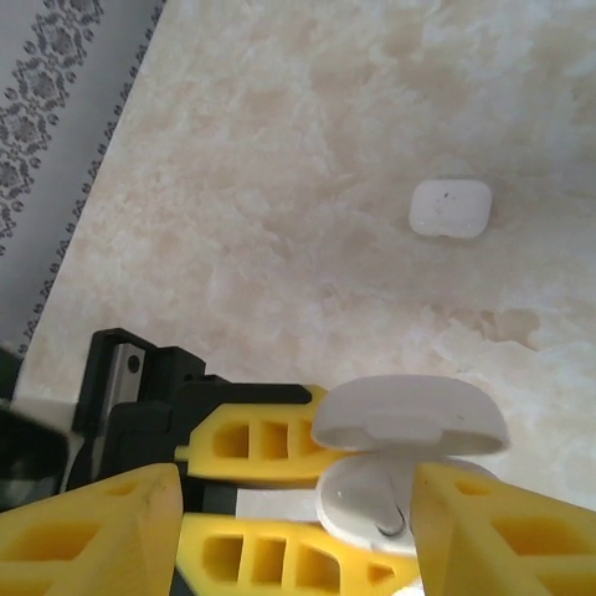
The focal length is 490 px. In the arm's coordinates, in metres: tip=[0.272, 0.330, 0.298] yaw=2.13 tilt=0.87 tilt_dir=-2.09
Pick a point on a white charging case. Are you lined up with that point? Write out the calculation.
White charging case: pixel (407, 421)
Where the gripper would land if lowered vertically: (357, 479)
Gap right in the image ≈ 0.016 m
Gap up in the image ≈ 0.012 m
Image right, in the arm's axes = (cos(yaw), sin(yaw)) = (cos(2.13), sin(2.13)) = (-0.531, 0.848)
Image up, in the arm's axes = (-sin(yaw), cos(yaw)) = (-0.848, -0.531)
Move = gap right * image right + gap up * image up = 0.016 * (-0.531, 0.848) + 0.012 * (-0.848, -0.531) = (-0.019, 0.007) m
New position = tip + move = (0.272, 0.330) + (-0.019, 0.007) = (0.253, 0.337) m
Length of the move = sqrt((-0.019)^2 + 0.007^2) = 0.02025 m
Lined up (within 0.02 m)? 0.02025 >= 0.02, so no
